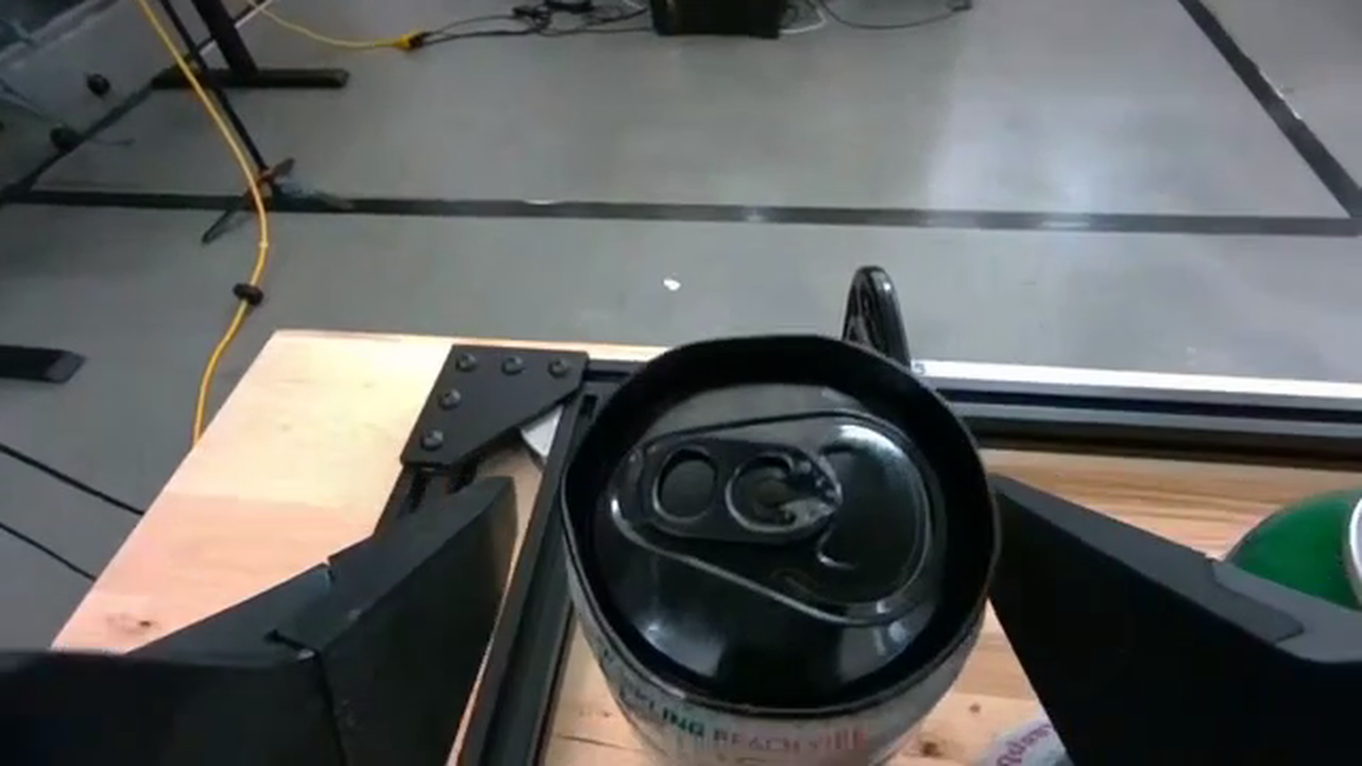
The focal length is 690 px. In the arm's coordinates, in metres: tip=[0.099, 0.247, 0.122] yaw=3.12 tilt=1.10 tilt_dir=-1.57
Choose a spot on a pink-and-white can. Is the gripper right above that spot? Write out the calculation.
Pink-and-white can: at (777, 541)
Spot straight below the gripper: (748, 509)
Error right in the picture ≈ 0.002 m
Error up in the picture ≈ -0.019 m
Picture right, in the arm's axes = (cos(yaw), sin(yaw)) = (cos(3.12), sin(3.12)) = (-1.000, 0.022)
Picture up, in the arm's axes = (-sin(yaw), cos(yaw)) = (-0.022, -1.000)
Move = error right * picture right + error up * picture up = 0.002 * (-1.000, 0.022) + (-0.019) * (-0.022, -1.000) = (-0.002, 0.019) m
Target = tip + move = (0.099, 0.247) + (-0.002, 0.019) = (0.097, 0.266) m
Length of the move = sqrt((-0.002)^2 + 0.019^2) = 0.019 m
Lined up (within 0.02 m)? 0.019 < 0.02, so yes
